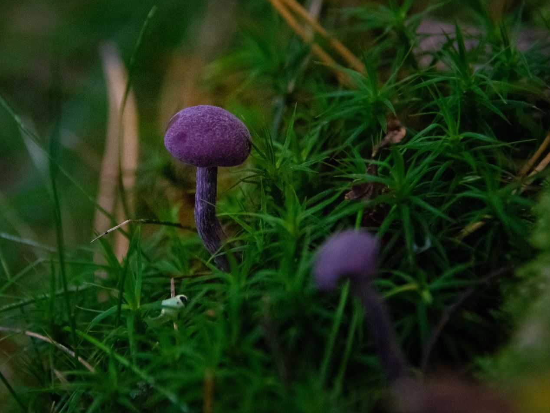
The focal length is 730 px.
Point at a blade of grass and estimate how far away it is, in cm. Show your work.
Position in the image: (59, 245)
Opposite edges: (57, 122), (73, 346)
Size in the image = √((73 - 57)² + (346 - 122)²) = 225 px
Real size ≈ 4.9 cm
Depth = focal length × real size / size in the image = 730 × 4.9 / 225 = 15.9 cm
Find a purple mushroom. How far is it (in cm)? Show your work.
Position in the image: (208, 154)
Opposite edges: (204, 105), (220, 269)
Size in the image = √((220 - 204)² + (269 - 105)²) = 165 px
Real size ≈ 3.4 cm
Depth = focal length × real size / size in the image = 730 × 3.4 / 165 = 15.0 cm
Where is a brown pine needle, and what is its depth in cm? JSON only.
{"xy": [300, 13], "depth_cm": 21.2}
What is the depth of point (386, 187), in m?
0.15
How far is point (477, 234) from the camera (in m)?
0.15
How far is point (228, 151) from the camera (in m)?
0.15
